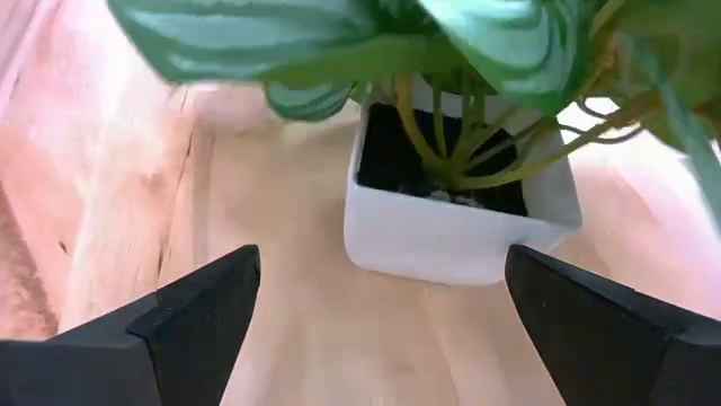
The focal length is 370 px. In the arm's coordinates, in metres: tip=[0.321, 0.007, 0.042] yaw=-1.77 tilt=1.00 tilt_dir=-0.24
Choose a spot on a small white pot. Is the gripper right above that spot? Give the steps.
Small white pot: pixel (457, 220)
Where the gripper would land: (376, 321)
Error right in the image ≈ 0.021 m
Error up in the image ≈ 0.016 m
Image right, in the arm's axes = (cos(yaw), sin(yaw)) = (cos(-1.77), sin(-1.77)) = (-0.198, -0.980)
Image up, in the arm's axes = (-sin(yaw), cos(yaw)) = (0.980, -0.198)
Move = error right × image right + error up × image up = 0.021 × (-0.198, -0.980) + 0.016 × (0.980, -0.198) = (0.012, -0.024) m
Goal = tip + move = (0.321, 0.007) + (0.012, -0.024) = (0.333, -0.017) m
Length of the move = √(0.012² + (-0.024)²) = 0.027 m
Lined up (within 0.02 m)? 0.027 ≥ 0.02, so no
